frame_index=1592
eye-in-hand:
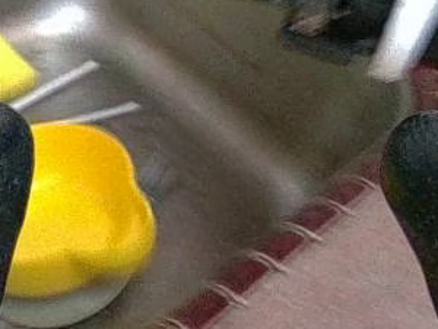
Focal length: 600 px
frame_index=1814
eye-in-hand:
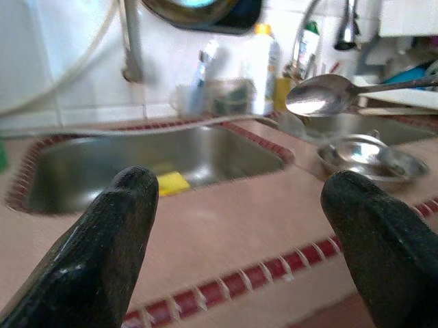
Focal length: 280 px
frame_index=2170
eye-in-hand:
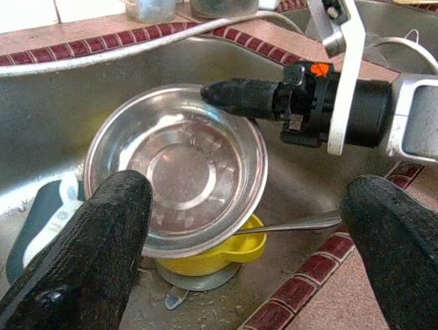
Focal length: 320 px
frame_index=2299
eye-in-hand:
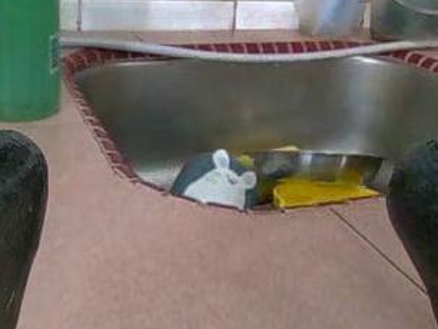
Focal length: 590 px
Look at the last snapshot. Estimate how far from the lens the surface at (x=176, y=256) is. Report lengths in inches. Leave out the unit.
10.3
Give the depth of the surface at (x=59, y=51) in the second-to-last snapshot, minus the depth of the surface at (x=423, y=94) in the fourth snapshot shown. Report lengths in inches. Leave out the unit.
-12.3
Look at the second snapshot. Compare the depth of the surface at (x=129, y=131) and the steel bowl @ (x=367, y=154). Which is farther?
surface at (x=129, y=131)
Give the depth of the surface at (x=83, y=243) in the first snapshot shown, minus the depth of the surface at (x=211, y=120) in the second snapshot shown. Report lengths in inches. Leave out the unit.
-13.7
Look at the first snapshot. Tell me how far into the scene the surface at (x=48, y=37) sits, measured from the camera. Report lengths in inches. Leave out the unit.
18.3
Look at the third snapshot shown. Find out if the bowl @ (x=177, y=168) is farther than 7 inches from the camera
Yes.
